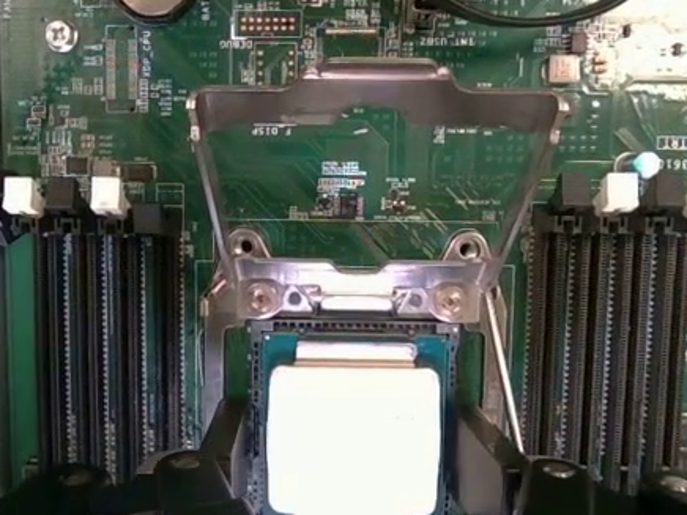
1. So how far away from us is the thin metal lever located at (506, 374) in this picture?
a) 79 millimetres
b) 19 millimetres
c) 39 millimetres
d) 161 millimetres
d
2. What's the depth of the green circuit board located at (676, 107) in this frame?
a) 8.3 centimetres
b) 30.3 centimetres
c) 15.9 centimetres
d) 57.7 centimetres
c
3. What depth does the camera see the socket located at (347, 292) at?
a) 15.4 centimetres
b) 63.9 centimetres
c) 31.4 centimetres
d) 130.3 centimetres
a
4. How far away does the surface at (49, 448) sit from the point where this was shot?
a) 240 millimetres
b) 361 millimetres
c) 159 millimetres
c
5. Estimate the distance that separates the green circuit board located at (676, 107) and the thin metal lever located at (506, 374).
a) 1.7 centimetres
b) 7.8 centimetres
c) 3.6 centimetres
b
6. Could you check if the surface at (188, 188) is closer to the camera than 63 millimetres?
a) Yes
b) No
b
